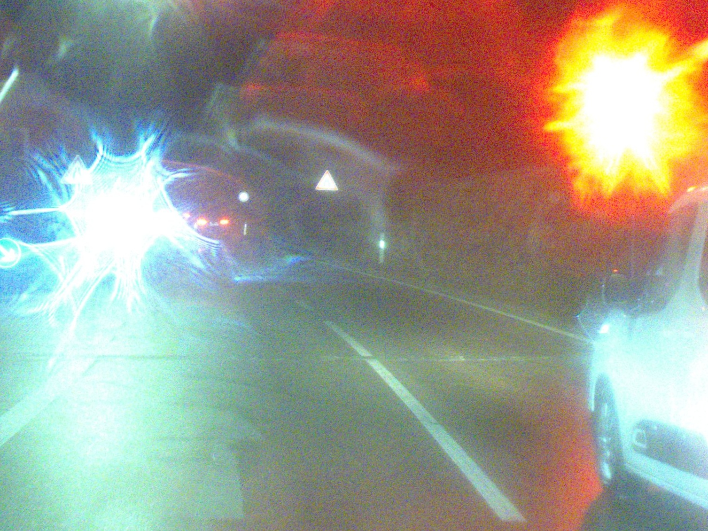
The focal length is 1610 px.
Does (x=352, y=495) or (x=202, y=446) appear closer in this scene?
(x=352, y=495)

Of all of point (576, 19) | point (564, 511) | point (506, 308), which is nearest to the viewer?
point (564, 511)

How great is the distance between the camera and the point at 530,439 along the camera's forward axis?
11.5 metres

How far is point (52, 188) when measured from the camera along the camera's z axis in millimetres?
40710

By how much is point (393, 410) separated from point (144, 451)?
2.81 metres

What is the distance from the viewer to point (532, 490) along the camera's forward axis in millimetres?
9333

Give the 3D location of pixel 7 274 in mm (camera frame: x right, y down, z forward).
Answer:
(-7134, 188, 32995)

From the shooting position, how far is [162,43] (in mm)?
40768

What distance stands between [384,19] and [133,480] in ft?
206

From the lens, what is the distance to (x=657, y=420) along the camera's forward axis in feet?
26.8

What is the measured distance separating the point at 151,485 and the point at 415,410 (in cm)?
422

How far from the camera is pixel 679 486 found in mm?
7738

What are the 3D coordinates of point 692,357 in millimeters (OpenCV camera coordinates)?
(1551, 421, 7426)

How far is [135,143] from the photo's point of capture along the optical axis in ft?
134

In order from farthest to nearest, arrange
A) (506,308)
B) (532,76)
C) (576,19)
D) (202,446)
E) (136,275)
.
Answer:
(532,76) > (576,19) > (136,275) > (506,308) > (202,446)

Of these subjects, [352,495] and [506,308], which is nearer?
[352,495]

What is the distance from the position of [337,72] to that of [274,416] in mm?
47763

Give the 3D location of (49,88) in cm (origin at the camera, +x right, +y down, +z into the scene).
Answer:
(-772, -445, 4056)

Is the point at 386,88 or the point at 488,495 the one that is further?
the point at 386,88

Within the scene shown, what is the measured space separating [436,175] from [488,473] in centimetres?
4993

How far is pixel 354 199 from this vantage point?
59772 mm

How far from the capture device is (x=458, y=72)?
5241 centimetres

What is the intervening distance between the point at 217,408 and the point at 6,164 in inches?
831
